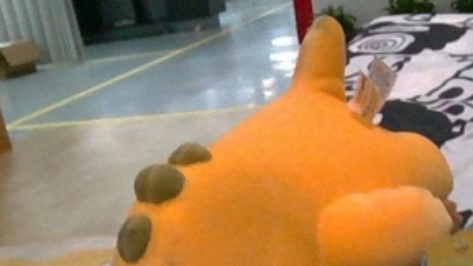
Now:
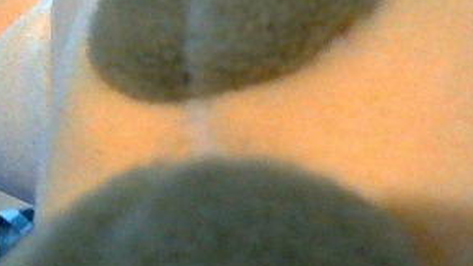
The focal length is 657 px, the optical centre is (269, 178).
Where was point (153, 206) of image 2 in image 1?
out of view
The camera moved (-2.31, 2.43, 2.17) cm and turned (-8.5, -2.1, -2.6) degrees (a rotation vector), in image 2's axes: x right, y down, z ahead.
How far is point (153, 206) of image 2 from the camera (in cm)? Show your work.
In image 1: out of view, so can't triangulate
Estimated depth ≈ 8.1 cm
